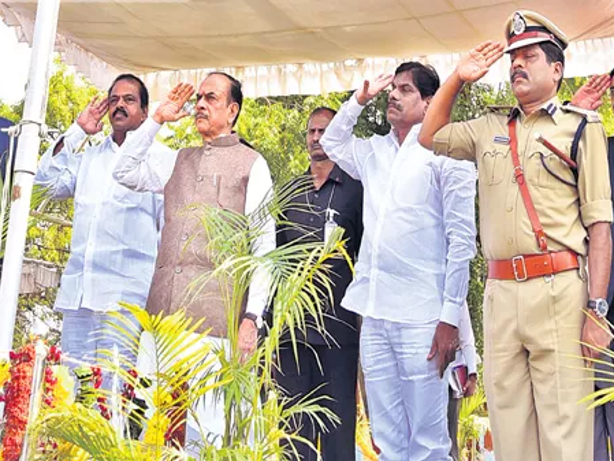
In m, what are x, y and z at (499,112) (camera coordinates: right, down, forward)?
(0.78, -0.47, 4.04)

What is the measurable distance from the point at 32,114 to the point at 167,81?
258 cm

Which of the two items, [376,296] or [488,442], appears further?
[488,442]

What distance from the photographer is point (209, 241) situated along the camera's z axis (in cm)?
410

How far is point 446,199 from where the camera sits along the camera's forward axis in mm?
4452

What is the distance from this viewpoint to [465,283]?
14.1ft

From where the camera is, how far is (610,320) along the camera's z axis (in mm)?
4192

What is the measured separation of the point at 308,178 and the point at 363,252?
56 centimetres

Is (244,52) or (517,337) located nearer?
(517,337)

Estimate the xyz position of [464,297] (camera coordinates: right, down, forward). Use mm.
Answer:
(668, 285, 4267)

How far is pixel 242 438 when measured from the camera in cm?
353

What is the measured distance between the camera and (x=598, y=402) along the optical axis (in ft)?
9.98

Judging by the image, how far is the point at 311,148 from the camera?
5057 mm

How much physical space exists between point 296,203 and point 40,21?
1.55 metres

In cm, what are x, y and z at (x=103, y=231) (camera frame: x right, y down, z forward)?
(-101, 1, 502)

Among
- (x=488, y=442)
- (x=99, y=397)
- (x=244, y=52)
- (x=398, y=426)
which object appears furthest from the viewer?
(x=488, y=442)

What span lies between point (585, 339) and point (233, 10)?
2.60 m

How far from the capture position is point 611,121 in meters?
11.3

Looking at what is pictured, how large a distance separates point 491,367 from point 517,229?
1.72 ft

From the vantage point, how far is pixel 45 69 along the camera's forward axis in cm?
374

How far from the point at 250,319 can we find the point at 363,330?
498mm

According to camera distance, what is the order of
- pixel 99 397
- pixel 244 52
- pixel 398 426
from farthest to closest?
1. pixel 244 52
2. pixel 398 426
3. pixel 99 397

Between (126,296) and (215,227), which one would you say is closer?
(215,227)
